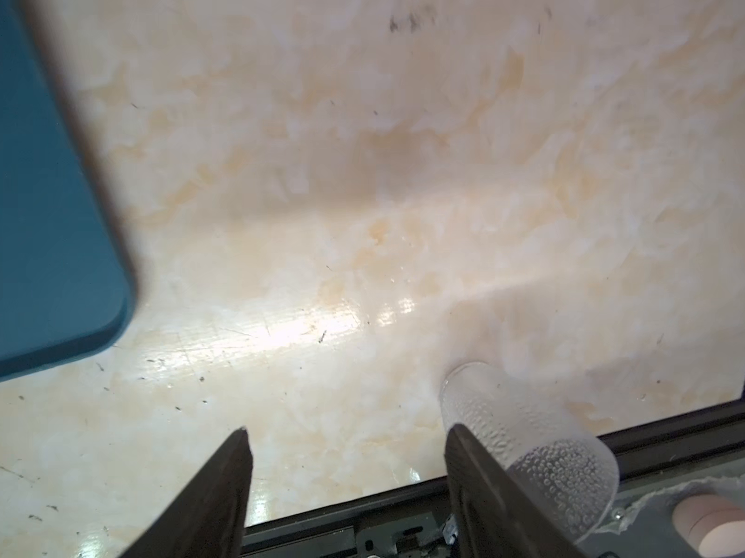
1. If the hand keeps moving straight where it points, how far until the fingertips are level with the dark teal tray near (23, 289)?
Moving straight along its axis, the tool tip reaches the level of the dark teal tray near (23, 289) after 3.4 inches.
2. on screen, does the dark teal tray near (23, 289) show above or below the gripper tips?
In the picture, the dark teal tray near (23, 289) is above the gripper tips.
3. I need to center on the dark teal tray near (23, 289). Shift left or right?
Compared with the jaws, the dark teal tray near (23, 289) is off to the left.
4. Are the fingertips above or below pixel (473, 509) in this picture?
The fingertips appear above pixel (473, 509) in the picture.
